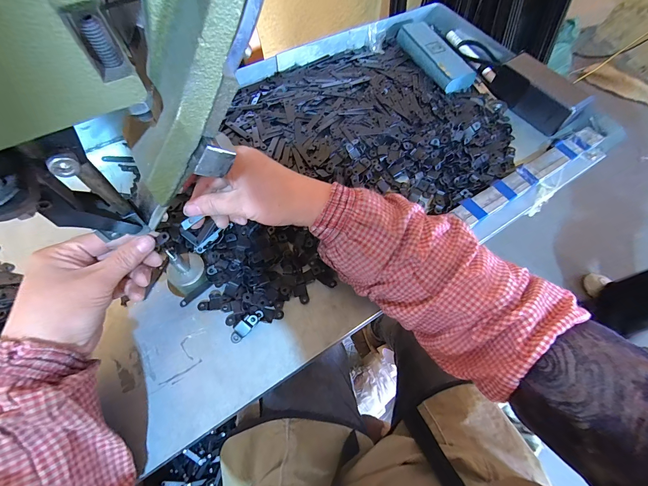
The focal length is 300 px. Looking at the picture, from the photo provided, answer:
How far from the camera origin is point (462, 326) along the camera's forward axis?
26.7 cm

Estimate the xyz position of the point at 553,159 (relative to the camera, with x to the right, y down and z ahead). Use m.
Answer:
(0.319, -0.116, 0.412)

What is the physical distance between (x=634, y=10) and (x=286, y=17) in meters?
1.876

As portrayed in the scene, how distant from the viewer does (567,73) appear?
5.383ft

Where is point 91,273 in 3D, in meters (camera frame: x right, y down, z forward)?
(-0.184, 0.024, 0.235)

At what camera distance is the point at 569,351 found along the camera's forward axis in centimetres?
22.6

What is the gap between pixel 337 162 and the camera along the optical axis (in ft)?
1.310

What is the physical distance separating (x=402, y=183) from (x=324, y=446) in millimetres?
384

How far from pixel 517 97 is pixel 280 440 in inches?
24.63

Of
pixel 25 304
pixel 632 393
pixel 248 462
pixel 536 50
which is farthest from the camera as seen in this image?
pixel 536 50

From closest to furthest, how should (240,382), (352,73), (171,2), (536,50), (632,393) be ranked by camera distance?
(171,2) → (632,393) → (240,382) → (352,73) → (536,50)

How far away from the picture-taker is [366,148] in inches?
16.19

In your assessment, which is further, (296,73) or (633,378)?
(296,73)

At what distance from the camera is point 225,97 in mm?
151

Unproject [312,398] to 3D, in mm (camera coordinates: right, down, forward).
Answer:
(-17, 234, 447)

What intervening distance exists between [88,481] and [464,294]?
12.51 inches

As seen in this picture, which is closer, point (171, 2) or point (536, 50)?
point (171, 2)

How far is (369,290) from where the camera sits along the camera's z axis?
0.285 metres

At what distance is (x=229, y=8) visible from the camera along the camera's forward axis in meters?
0.122

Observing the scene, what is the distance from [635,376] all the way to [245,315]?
0.313 metres

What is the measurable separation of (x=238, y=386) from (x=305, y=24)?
136.1 centimetres

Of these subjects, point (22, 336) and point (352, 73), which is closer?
point (22, 336)

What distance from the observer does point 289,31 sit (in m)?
1.163
